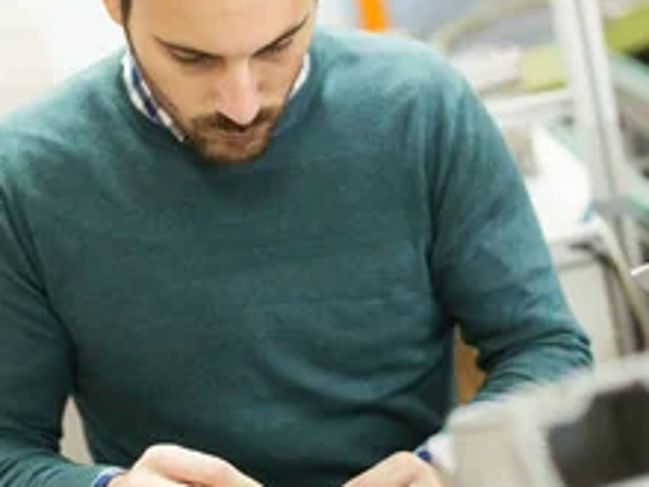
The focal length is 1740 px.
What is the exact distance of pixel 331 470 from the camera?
1736 millimetres

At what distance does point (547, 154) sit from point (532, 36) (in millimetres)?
2039

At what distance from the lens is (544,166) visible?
2.74m

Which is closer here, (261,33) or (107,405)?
(261,33)

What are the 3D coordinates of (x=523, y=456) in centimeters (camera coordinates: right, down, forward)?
(9, 9, 75)

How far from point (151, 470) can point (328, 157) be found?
435 mm

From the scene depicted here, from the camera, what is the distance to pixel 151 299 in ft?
5.50

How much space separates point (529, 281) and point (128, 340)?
1.29ft

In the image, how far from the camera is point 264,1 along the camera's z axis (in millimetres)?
1470

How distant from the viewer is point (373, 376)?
1.72 metres

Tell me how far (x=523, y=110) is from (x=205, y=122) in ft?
3.45

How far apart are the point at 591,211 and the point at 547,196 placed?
0.14 metres

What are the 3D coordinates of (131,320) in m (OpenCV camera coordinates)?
(-0.18, 0.07, 1.68)

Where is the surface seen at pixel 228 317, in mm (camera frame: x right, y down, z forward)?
(-91, 71, 1680)

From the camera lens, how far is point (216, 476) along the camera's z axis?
1.34 m

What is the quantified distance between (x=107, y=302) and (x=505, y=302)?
385mm

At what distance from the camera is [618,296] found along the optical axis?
94.9 inches

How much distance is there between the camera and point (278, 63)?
1.56 m

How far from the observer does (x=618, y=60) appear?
3675 millimetres
